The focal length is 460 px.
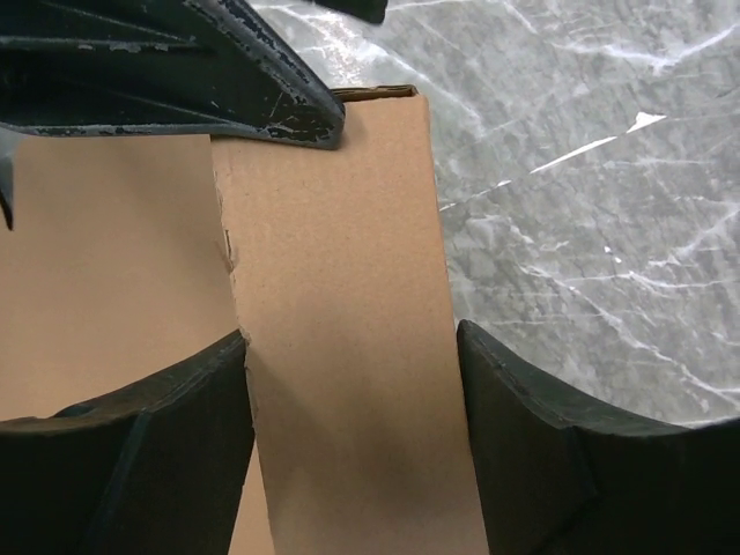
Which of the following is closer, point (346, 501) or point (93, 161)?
point (346, 501)

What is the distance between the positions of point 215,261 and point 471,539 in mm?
232

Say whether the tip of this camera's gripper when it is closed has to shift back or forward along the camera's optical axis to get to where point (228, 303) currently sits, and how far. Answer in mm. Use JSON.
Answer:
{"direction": "forward", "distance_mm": 152}

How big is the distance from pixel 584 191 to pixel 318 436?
0.855ft

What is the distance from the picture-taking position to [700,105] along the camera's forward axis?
1.002ft

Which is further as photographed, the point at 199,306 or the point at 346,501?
the point at 199,306

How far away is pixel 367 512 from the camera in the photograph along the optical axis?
12.7 cm

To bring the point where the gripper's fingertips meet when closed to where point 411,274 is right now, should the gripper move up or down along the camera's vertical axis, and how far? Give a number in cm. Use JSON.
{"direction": "up", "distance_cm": 1.9}

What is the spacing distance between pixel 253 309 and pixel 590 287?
0.851 ft

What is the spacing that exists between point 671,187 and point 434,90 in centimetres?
17.5

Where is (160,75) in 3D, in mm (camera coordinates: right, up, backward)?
(-50, 45, -102)

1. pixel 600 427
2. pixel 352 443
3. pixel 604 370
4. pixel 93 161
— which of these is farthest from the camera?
pixel 604 370

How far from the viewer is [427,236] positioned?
125 mm

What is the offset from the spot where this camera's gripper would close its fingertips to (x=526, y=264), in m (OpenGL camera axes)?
(0.106, 0.026, -0.159)

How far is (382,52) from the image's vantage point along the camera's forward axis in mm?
298

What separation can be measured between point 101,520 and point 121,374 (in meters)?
0.27

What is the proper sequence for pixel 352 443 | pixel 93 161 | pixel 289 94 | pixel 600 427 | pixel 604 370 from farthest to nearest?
pixel 604 370 → pixel 93 161 → pixel 352 443 → pixel 289 94 → pixel 600 427

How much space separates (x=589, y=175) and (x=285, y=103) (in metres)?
0.26

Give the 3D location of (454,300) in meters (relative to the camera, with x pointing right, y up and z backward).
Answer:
(0.052, -0.017, -0.308)

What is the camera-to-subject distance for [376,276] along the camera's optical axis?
12.3cm

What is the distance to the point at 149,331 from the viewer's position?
0.30m

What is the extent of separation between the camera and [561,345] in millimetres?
312

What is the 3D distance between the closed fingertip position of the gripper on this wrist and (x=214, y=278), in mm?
183

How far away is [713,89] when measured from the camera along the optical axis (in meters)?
0.30

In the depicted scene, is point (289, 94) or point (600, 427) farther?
point (289, 94)

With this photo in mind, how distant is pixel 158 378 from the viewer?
0.309ft

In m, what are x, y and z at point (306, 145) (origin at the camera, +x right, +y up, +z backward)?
(-0.019, 0.034, -0.118)
